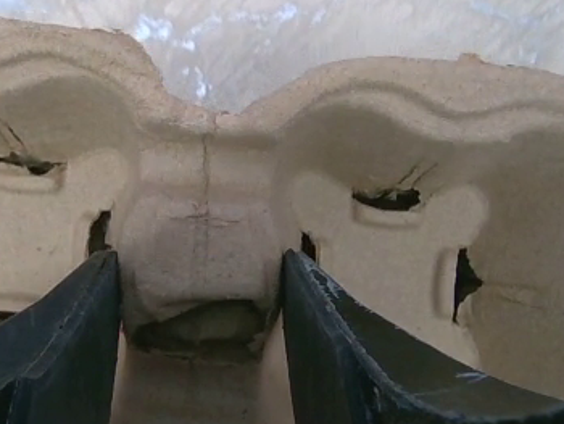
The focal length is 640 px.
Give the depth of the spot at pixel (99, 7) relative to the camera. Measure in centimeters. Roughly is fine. 24
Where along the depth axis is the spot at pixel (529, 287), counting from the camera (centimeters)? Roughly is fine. 17
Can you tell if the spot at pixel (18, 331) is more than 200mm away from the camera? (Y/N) N.
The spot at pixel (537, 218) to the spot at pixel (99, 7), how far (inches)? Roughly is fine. 7
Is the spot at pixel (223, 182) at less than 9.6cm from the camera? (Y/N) N.
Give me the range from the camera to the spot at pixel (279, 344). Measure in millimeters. 147
